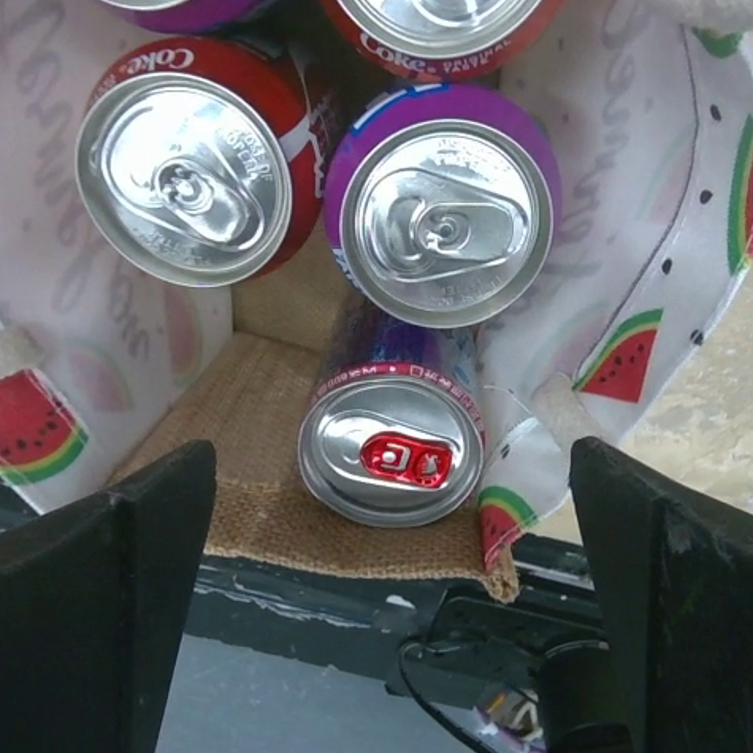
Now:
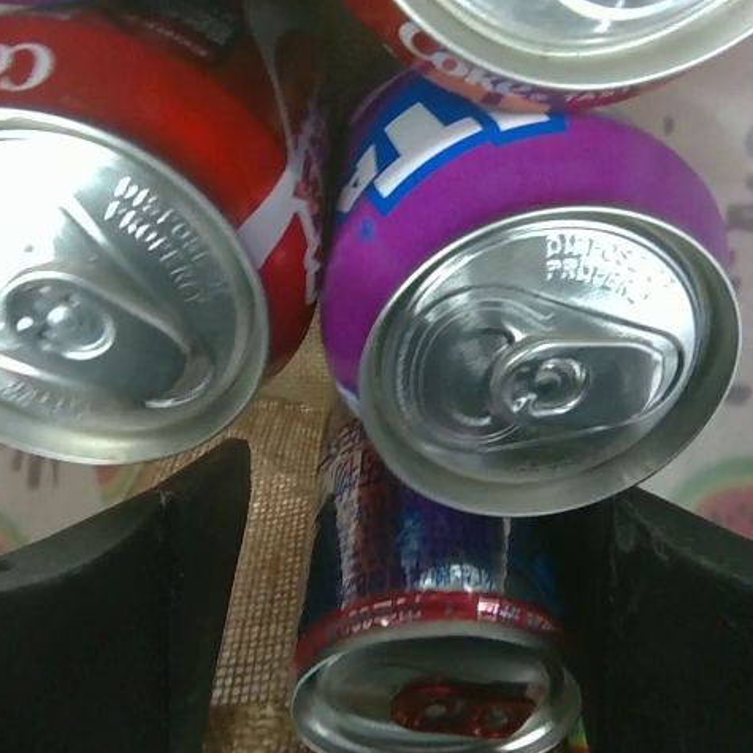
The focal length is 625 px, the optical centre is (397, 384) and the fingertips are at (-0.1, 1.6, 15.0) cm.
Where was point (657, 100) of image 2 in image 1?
[555, 103]
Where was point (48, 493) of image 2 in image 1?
[141, 362]
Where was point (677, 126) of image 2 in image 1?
[569, 118]
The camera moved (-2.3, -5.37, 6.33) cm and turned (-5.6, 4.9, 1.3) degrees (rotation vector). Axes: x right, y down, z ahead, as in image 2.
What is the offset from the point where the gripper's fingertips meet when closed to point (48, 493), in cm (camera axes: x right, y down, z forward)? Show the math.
In image 1: (141, 362)
Lens distortion: small
With the camera's turn undone = (141, 362) rotated by (5.6, -4.9, -1.3) degrees = (73, 305)
Shift in y = 305 - 493 = -188 px
Pixels from centre = 305 - 384 = -79 px
Depth = (focal length × move down - pixels from centre × move ahead) / shift = (625 × (-5.37) - (-79) × 6.33) / (-188) = (-3356.25 - (-500.07)) / (-188) = -2856.18 / (-188) = 15.2 cm
Right of the camera = (x - centre x) × depth / focal length = (48 - 397) × 15.2 / 625 = -8.5 cm
Down from the camera = (y - centre y) × depth / focal length = (493 - 384) × 15.2 / 625 = 2.7 cm
From the fingertips = (right, down, depth) - fingertips = (-8.5, 2.7, 15.2) - (-0.1, 1.6, 15.0) = (-8.4, 1.1, 0.2) cm
Between the fingers? no
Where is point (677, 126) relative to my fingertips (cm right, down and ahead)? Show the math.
In image 1: (569, 118)
Lens distortion: small
With the camera's turn undone = (569, 118) rotated by (5.6, -4.9, -1.3) degrees = (513, 45)
Shift in x = 513 - 677 = -164 px
Pixels from centre = 513 - 397 = 116 px
Depth = (focal length × move right - pixels from centre × move ahead) / shift = (625 × (-2.3) - 116 × 6.33) / (-164) = (-1437.5 - 734.28) / (-164) = -2171.78 / (-164) = 13.2 cm
Right of the camera = (x - centre x) × depth / focal length = (677 - 397) × 13.2 / 625 = 5.9 cm
Down from the camera = (y - centre y) × depth / focal length = (126 - 384) × 13.2 / 625 = -5.4 cm
From the fingertips = (right, down, depth) - fingertips = (5.9, -5.4, 13.2) - (-0.1, 1.6, 15.0) = (6.0, -7.0, -1.8) cm
Between the fingers? no
